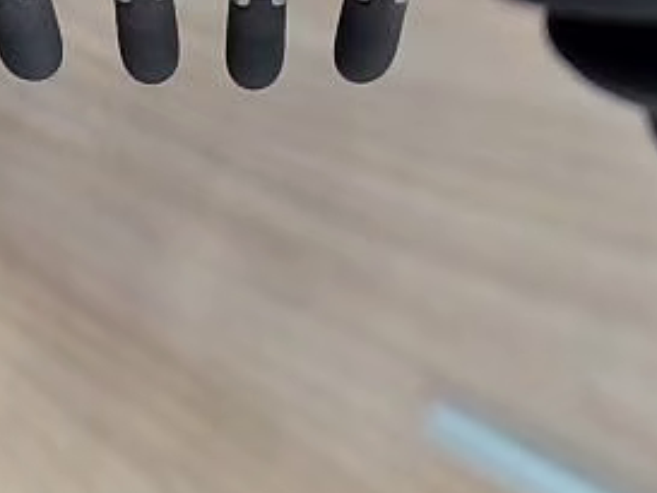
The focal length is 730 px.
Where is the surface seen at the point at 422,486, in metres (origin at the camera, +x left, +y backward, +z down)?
(-0.036, -0.308, 0.096)

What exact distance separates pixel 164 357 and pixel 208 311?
4.8 centimetres

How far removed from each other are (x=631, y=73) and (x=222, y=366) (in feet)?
1.021

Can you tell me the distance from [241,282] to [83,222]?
11.6cm

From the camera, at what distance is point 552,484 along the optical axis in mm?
276

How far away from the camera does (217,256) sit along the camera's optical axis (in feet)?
1.159

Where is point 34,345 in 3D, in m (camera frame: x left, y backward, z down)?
(0.188, -0.453, 0.064)

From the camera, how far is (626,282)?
0.829 feet

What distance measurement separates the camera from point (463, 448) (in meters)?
0.294

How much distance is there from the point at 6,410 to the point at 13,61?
382 millimetres

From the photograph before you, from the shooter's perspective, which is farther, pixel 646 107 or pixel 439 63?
pixel 439 63

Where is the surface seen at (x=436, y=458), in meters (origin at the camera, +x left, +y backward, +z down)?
(-0.041, -0.301, 0.083)

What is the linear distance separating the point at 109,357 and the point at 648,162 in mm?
296

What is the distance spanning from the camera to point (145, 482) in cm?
40.4

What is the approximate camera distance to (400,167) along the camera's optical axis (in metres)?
0.299

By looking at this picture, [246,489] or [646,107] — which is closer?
[646,107]

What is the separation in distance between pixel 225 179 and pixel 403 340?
0.114 m

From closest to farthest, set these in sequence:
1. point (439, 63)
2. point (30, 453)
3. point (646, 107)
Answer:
point (646, 107) < point (439, 63) < point (30, 453)

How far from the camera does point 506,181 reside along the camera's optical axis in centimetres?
27.5

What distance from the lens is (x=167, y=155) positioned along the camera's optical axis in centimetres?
36.5

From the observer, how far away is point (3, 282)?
1.541ft

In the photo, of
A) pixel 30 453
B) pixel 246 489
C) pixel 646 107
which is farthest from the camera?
pixel 30 453
